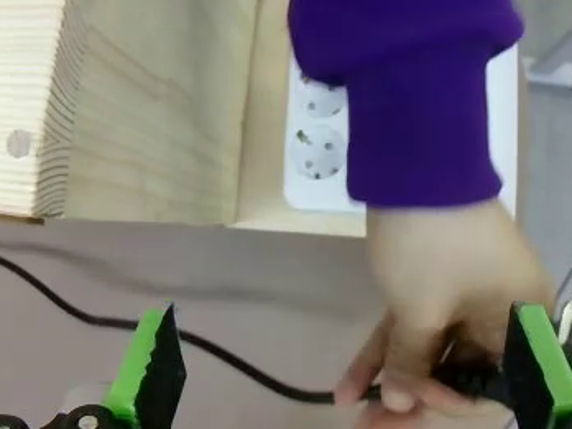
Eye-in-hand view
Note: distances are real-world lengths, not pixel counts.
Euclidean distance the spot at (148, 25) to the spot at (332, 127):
19.5 centimeters
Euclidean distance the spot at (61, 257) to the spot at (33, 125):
38.2 centimeters
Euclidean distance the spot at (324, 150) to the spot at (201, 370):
22.3 centimeters
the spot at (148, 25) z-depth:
22.5 centimeters
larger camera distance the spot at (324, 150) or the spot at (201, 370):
the spot at (201, 370)
